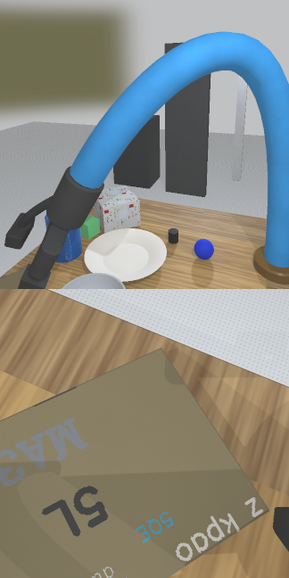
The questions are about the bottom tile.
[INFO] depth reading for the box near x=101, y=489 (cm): 9.8
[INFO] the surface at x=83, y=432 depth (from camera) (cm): 10.3
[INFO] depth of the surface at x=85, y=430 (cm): 10.3
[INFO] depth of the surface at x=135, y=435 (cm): 10.6
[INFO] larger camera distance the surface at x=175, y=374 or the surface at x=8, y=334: surface at x=8, y=334
